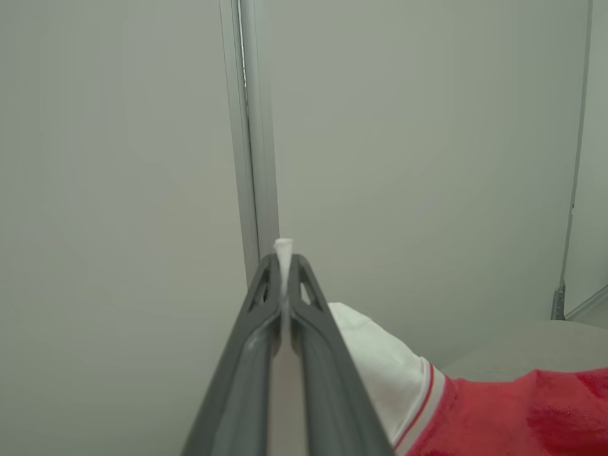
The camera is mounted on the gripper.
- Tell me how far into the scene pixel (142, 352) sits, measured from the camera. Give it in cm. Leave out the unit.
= 45.8
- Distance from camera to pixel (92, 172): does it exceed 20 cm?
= yes
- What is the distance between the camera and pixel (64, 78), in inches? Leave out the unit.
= 14.5
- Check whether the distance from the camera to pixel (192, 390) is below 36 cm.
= no
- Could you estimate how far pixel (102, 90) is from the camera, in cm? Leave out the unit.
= 38.7
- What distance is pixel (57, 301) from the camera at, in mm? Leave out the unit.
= 392
